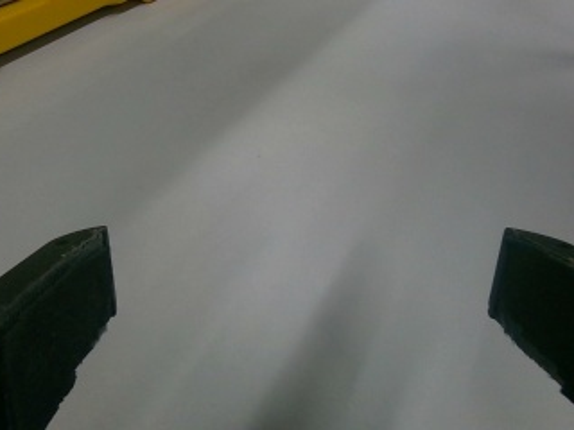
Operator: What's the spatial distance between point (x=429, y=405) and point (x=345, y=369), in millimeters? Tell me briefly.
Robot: A straight line from point (x=429, y=405) to point (x=345, y=369) would be 32 millimeters long.
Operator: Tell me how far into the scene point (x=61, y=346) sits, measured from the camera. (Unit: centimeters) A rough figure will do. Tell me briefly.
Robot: In this image, the depth of point (x=61, y=346) is roughly 7 centimeters.
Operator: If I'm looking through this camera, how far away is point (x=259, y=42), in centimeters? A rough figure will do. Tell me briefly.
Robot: From the viewpoint of this photo, point (x=259, y=42) is 26 centimeters away.
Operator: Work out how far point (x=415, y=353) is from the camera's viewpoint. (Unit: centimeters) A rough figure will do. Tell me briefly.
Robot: The distance between the lens and point (x=415, y=353) is 15 centimeters.
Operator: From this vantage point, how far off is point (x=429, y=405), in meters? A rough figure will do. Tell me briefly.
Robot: Point (x=429, y=405) is at a depth of 0.14 meters.
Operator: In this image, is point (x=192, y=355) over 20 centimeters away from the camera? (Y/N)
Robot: N
